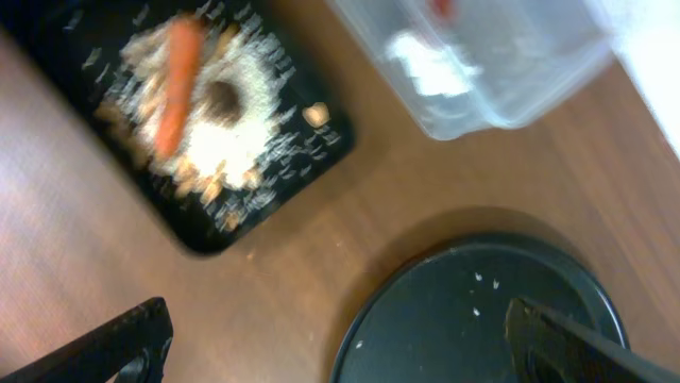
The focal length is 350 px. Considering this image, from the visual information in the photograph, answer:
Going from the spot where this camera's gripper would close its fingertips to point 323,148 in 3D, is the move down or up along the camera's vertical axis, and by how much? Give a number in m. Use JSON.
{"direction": "up", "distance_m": 0.078}

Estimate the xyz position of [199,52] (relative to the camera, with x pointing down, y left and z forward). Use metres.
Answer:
(-0.125, 0.126, 0.306)

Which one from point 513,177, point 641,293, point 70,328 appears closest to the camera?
point 70,328

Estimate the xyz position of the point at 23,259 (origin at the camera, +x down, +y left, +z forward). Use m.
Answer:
(0.056, 0.270, 0.291)

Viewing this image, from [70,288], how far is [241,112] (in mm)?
215

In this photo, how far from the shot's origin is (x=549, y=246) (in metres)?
0.383

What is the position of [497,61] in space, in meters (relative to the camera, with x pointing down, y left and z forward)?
(-0.149, -0.177, 0.388)

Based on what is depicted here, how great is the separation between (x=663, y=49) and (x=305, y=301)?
49.3 cm

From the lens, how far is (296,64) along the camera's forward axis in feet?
1.071

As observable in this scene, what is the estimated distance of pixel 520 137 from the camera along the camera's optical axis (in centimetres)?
39.9

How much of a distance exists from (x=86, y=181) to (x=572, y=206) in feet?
1.692

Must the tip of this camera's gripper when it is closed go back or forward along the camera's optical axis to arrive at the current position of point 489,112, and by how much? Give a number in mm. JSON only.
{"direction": "forward", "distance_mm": 178}

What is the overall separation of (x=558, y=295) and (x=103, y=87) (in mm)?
520

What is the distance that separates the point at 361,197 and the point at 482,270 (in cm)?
15.8

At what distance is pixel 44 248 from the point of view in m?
0.294

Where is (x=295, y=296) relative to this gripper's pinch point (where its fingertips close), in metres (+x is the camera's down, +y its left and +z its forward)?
(0.068, 0.043, 0.243)

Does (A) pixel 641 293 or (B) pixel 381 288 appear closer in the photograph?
(B) pixel 381 288

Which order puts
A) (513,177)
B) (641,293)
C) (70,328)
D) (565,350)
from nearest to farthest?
(565,350)
(70,328)
(513,177)
(641,293)

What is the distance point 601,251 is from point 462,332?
21.0 cm

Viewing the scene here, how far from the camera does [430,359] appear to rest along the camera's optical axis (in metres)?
0.362

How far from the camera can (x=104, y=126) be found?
304mm

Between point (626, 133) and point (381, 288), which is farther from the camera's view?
point (626, 133)

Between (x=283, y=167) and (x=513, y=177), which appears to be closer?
(x=283, y=167)

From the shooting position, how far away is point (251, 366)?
0.327 m

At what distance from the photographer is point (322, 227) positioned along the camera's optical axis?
0.346 m

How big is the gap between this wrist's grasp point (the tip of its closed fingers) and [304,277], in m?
0.253

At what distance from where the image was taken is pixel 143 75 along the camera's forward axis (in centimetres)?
30.8
